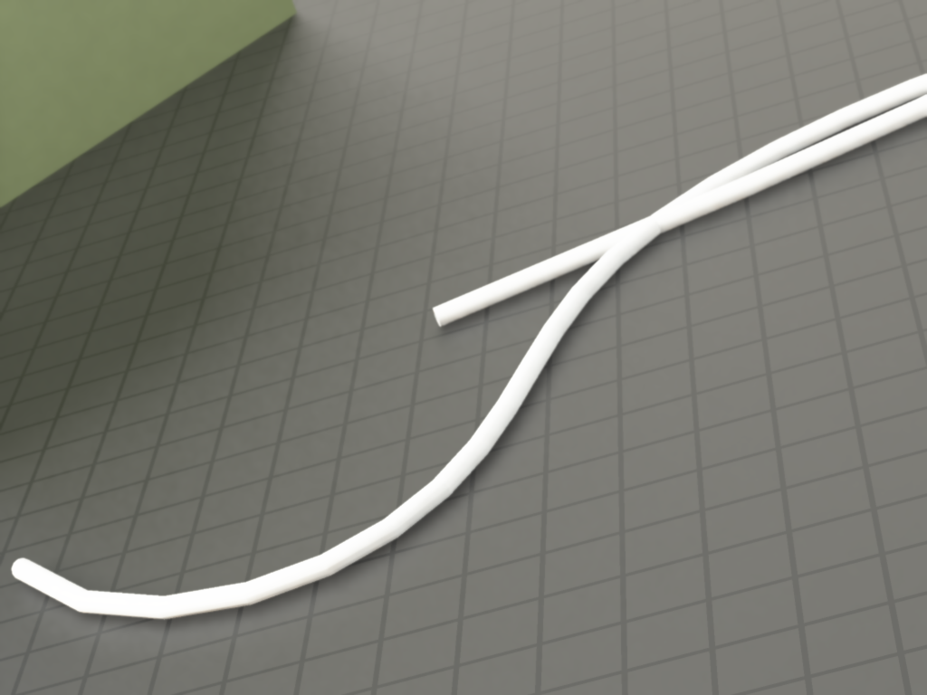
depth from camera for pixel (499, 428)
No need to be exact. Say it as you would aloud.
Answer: Forty-five centimetres.
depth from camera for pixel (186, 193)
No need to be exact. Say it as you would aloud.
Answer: Sixty-two centimetres.
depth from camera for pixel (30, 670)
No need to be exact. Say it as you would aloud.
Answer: Forty-four centimetres.
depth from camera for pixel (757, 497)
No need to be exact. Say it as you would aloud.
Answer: Forty-one centimetres.
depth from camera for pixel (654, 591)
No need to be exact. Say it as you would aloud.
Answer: Thirty-nine centimetres.
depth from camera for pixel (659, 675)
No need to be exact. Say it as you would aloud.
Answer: Thirty-seven centimetres.
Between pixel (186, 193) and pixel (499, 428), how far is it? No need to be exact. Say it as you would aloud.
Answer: Nineteen centimetres.
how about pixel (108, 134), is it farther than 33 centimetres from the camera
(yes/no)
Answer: Yes.
